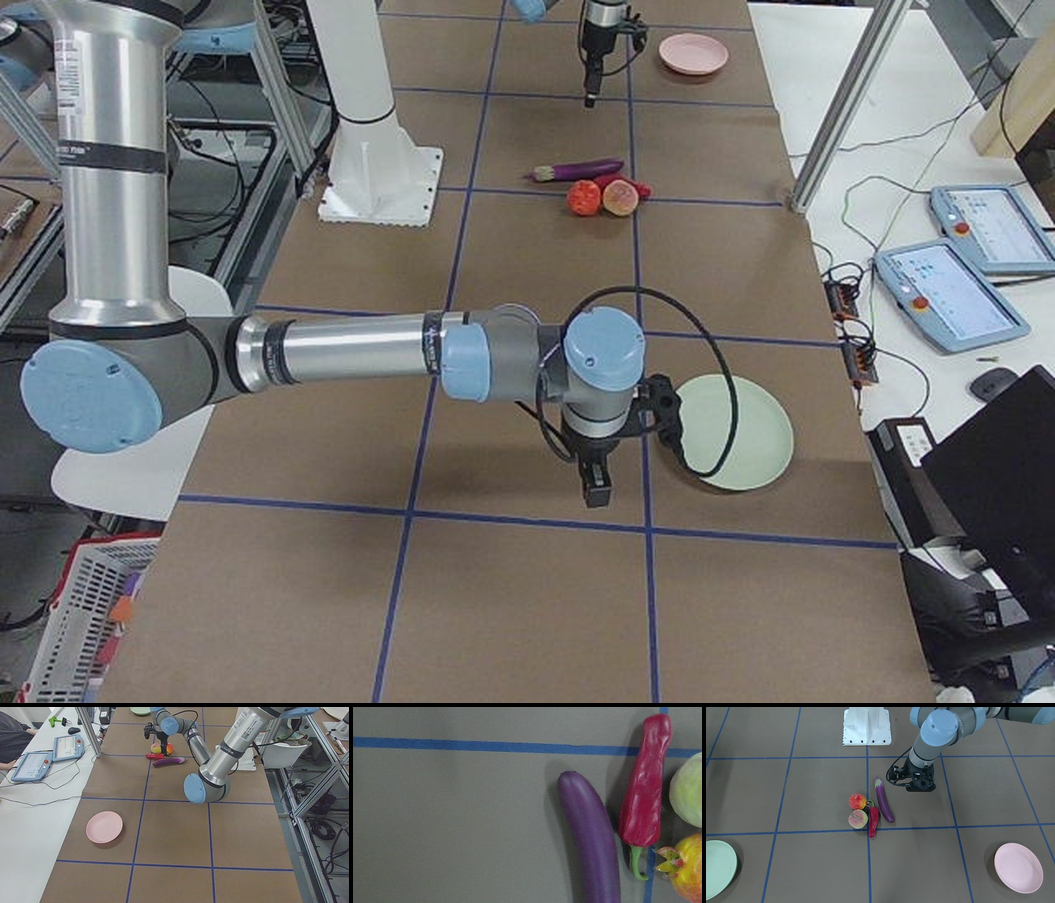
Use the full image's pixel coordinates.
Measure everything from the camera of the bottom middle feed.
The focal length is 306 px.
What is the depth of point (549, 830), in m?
0.335
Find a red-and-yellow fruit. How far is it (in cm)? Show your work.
Position in the image: (701, 868)
Endpoints: (691, 835), (691, 902)
Apparent span = 902 - 835 = 67 px
Physical span ≈ 6.7 cm
Distance from the camera = focal length × physical span / apparent span = 306 × 6.7 / 67 = 30.6 cm
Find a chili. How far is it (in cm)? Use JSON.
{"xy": [644, 796], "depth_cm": 30.3}
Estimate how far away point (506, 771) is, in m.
0.322
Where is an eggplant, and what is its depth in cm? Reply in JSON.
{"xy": [596, 862], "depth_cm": 30.6}
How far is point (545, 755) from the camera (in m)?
0.324
